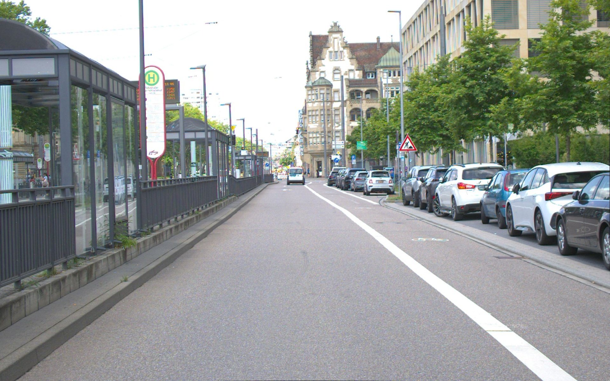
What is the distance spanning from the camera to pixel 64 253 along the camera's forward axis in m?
12.1

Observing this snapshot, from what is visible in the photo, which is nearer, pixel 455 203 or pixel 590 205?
pixel 590 205

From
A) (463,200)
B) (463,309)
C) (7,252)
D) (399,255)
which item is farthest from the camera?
(463,200)

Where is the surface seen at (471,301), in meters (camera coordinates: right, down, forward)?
(1.98, 1.34, 12.81)

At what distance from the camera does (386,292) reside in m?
13.6

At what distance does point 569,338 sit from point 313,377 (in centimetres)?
298

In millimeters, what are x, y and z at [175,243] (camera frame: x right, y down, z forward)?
(-2424, 1063, 20691)

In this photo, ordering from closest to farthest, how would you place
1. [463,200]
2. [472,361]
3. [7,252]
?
[472,361] → [7,252] → [463,200]

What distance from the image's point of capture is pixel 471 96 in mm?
48066

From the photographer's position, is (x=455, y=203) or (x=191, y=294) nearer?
(x=191, y=294)

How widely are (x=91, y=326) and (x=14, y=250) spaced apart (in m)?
1.03

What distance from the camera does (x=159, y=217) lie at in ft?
65.0

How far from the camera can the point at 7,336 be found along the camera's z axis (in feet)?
30.0

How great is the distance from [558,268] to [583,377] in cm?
934

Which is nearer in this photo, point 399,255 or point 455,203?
point 399,255

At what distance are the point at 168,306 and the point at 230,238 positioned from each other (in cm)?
1162

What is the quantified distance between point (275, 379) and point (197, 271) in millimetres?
8434

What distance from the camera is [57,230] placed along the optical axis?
11.7m

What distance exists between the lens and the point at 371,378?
809 centimetres

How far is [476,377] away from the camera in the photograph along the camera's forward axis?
8.24m

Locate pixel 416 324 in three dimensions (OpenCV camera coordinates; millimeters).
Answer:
(1135, 1372, 10906)

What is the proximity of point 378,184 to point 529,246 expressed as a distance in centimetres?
4200

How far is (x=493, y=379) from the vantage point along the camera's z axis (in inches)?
315
